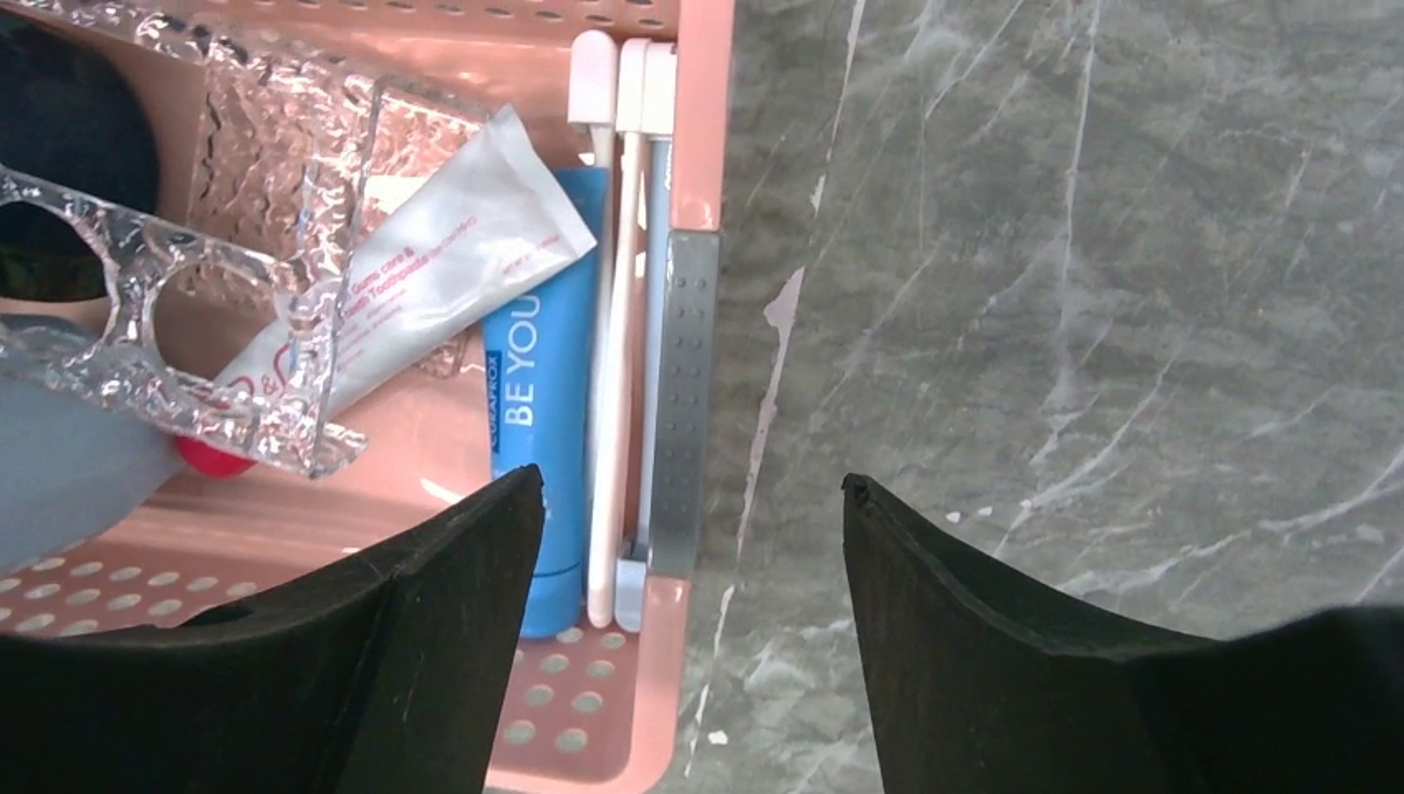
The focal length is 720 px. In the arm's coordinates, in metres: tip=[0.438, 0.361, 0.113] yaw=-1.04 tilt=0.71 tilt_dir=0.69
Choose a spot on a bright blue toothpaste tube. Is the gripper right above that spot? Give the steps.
Bright blue toothpaste tube: at (538, 330)
Spot straight below the gripper: (697, 467)
Offset right in the picture ~ -0.058 m
Offset up in the picture ~ 0.025 m
Picture right, in the arm's axes = (cos(yaw), sin(yaw)) = (cos(-1.04), sin(-1.04)) = (0.506, -0.862)
Picture up, in the arm's axes = (-sin(yaw), cos(yaw)) = (0.862, 0.506)
Move = offset right * picture right + offset up * picture up = -0.058 * (0.506, -0.862) + 0.025 * (0.862, 0.506) = (-0.008, 0.063) m
Goal = tip + move = (0.438, 0.361) + (-0.008, 0.063) = (0.430, 0.424) m
Length of the move = sqrt((-0.008)**2 + 0.063**2) = 0.064 m
Lined up (within 0.02 m)? 0.064 >= 0.02, so no
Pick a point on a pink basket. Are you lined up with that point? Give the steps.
Pink basket: at (212, 545)
Spot straight below the gripper: (697, 467)
Offset right in the picture ~ -0.204 m
Offset up in the picture ~ -0.061 m
Picture right, in the arm's axes = (cos(yaw), sin(yaw)) = (cos(-1.04), sin(-1.04)) = (0.506, -0.862)
Picture up, in the arm's axes = (-sin(yaw), cos(yaw)) = (0.862, 0.506)
Move = offset right * picture right + offset up * picture up = -0.204 * (0.506, -0.862) + (-0.061) * (0.862, 0.506) = (-0.156, 0.145) m
Goal = tip + move = (0.438, 0.361) + (-0.156, 0.145) = (0.282, 0.506) m
Length of the move = sqrt((-0.156)**2 + 0.145**2) = 0.213 m
Lined up (within 0.02 m)? 0.213 >= 0.02, so no
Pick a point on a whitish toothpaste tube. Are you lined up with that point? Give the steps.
Whitish toothpaste tube: at (484, 232)
Spot straight below the gripper: (697, 467)
Offset right in the picture ~ -0.070 m
Offset up in the picture ~ 0.054 m
Picture right, in the arm's axes = (cos(yaw), sin(yaw)) = (cos(-1.04), sin(-1.04)) = (0.506, -0.862)
Picture up, in the arm's axes = (-sin(yaw), cos(yaw)) = (0.862, 0.506)
Move = offset right * picture right + offset up * picture up = -0.070 * (0.506, -0.862) + 0.054 * (0.862, 0.506) = (0.011, 0.088) m
Goal = tip + move = (0.438, 0.361) + (0.011, 0.088) = (0.449, 0.449) m
Length of the move = sqrt(0.011**2 + 0.088**2) = 0.089 m
Lined up (within 0.02 m)? 0.089 >= 0.02, so no
